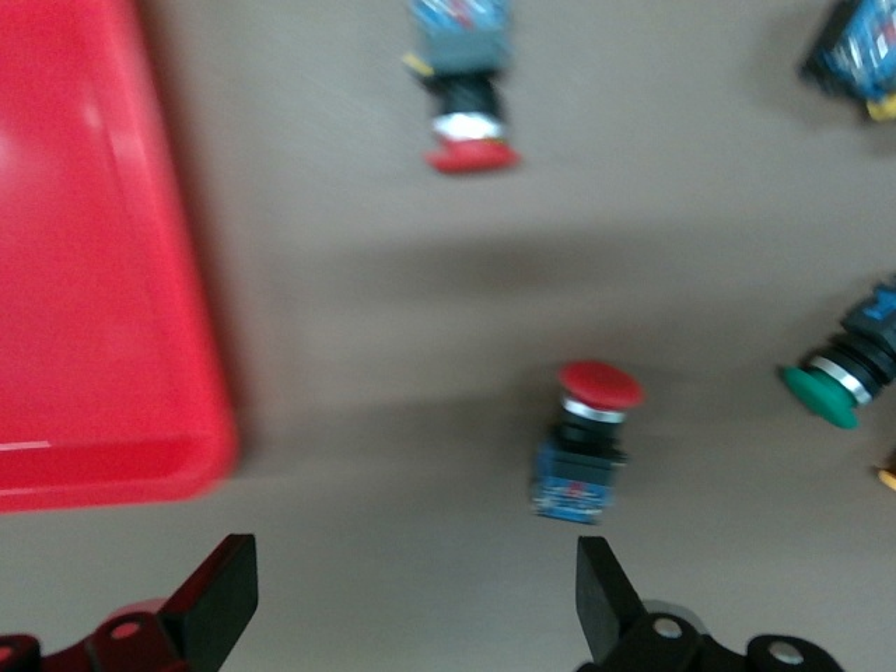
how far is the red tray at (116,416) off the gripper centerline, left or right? 172 mm left
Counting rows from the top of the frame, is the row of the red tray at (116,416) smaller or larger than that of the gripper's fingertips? smaller
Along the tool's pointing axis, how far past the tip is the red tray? 129 mm
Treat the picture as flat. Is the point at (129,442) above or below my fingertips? above
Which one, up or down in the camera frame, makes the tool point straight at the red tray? up
